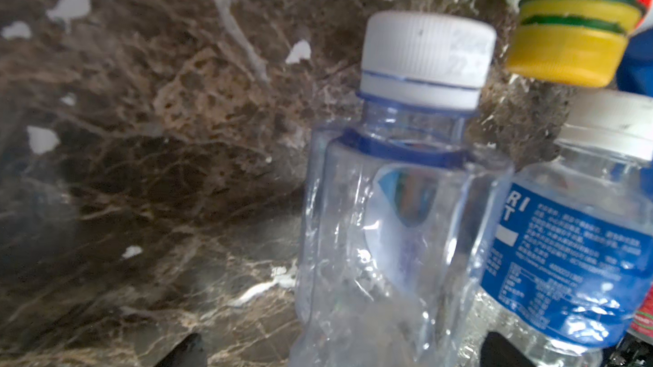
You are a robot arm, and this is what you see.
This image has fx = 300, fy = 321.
Input: Suppose a half-photo thumbnail must include the blue label located at x=572, y=268. Which half, right or left, should it show?
Output: right
Input: Sliding the camera sideways to get the blue label located at x=572, y=268 out of the shot quickest, which way should it move, right or left?
Output: left
